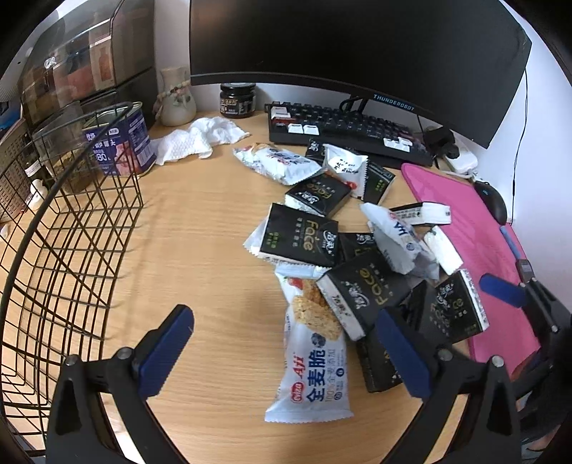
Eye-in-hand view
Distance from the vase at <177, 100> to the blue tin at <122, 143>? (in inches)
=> about 6.2 inches
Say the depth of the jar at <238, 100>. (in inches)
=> about 12.4 inches
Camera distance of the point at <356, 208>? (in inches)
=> about 9.4 inches
